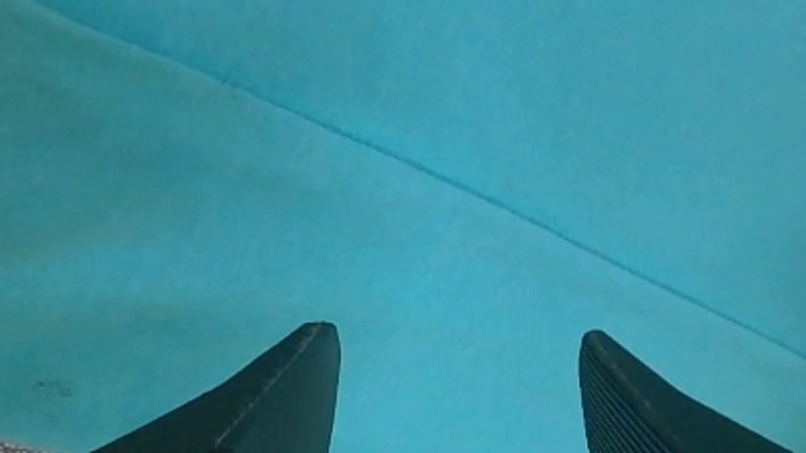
Operator: how far forward must the claw go to be level with the turquoise cloth located at <482, 61>
Robot: ~0.09 metres.
